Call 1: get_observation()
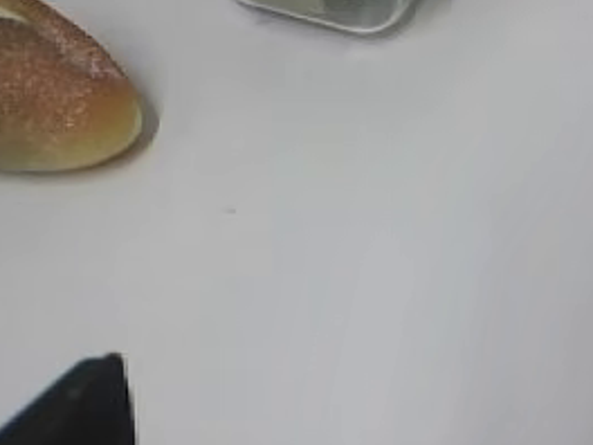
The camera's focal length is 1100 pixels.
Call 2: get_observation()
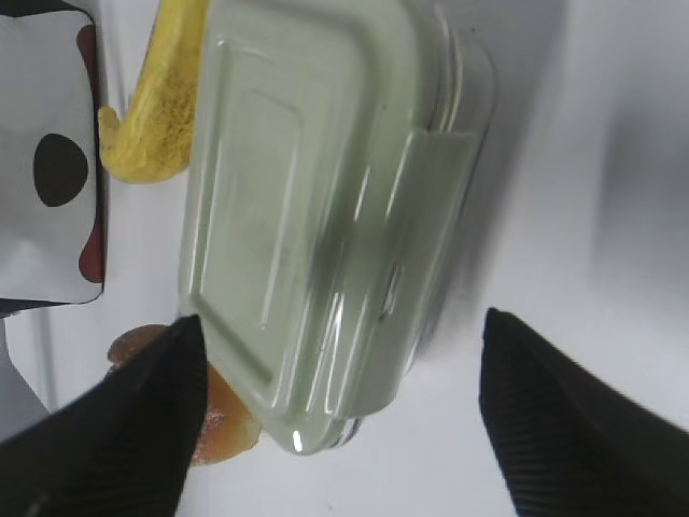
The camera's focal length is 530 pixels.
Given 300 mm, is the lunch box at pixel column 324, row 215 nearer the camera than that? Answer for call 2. Yep
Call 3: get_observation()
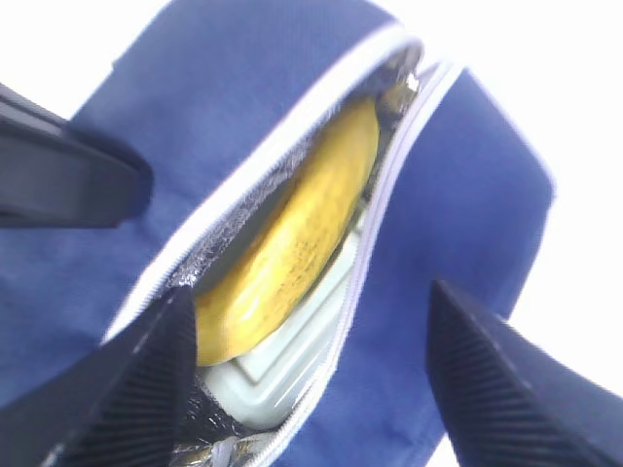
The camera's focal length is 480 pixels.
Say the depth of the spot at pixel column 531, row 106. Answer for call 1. 421 mm
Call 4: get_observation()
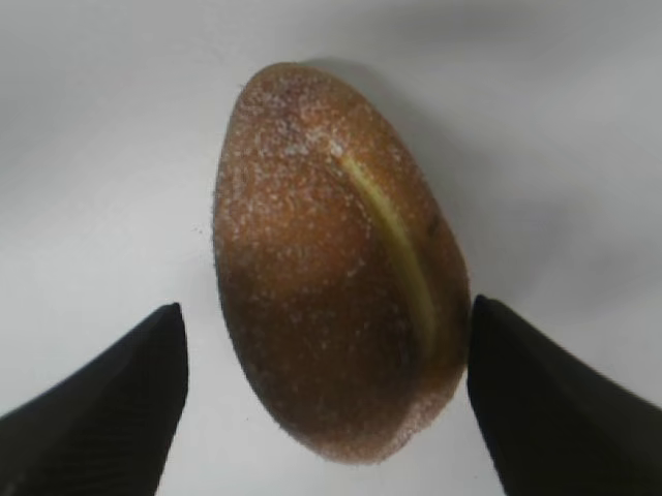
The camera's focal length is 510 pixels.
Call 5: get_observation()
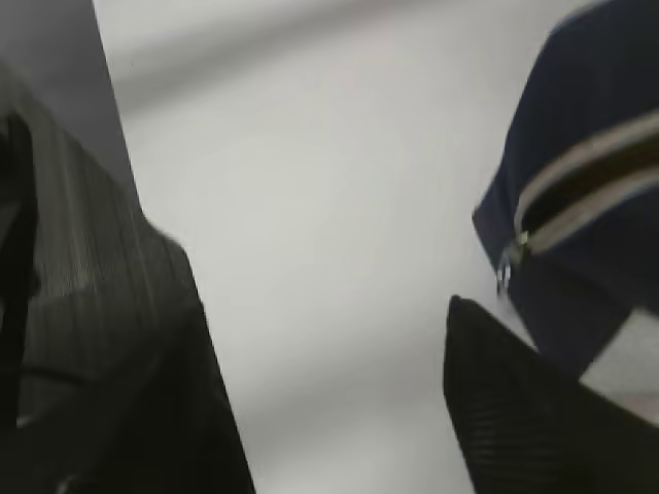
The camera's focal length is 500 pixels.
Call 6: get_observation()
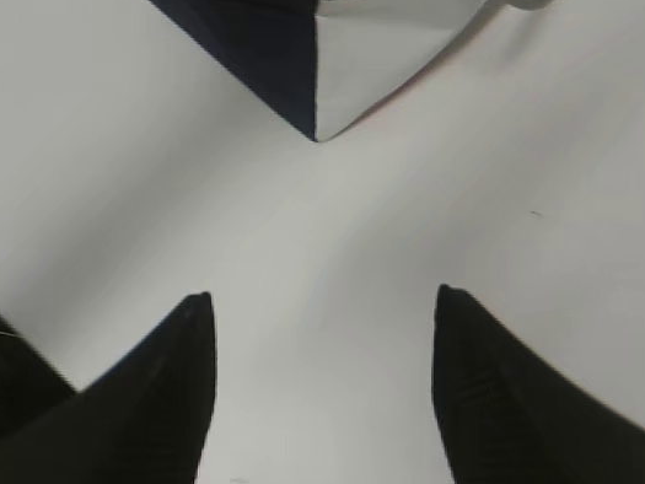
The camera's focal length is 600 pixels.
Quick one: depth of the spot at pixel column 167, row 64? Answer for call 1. 470 mm
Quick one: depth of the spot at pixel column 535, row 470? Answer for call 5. 73 mm
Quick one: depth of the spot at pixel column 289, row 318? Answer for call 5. 378 mm
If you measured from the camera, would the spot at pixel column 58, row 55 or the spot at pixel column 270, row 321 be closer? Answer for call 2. The spot at pixel column 270, row 321
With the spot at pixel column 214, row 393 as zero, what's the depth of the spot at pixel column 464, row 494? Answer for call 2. -69 mm
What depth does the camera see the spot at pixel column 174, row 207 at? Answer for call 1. 426 mm
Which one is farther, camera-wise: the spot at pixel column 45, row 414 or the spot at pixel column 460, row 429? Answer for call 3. The spot at pixel column 460, row 429
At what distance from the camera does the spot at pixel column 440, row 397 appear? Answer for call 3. 108 mm
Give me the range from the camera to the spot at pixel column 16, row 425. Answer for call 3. 65 mm
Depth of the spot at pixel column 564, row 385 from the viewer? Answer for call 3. 75 mm
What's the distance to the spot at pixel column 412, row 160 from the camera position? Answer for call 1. 418 mm
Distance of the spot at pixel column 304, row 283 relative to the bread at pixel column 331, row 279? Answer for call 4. 6 mm
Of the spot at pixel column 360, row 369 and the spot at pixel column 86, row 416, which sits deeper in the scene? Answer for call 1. The spot at pixel column 360, row 369
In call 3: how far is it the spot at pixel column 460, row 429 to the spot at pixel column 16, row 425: 79 mm
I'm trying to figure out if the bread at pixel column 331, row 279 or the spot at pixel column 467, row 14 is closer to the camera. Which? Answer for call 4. The bread at pixel column 331, row 279
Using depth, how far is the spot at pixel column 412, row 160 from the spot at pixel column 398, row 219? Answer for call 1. 27 mm
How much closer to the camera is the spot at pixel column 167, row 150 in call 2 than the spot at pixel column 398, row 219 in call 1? 115 mm
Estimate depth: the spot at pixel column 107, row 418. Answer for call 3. 71 mm
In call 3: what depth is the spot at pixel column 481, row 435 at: 88 mm
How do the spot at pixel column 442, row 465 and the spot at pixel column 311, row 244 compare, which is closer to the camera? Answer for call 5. The spot at pixel column 442, row 465
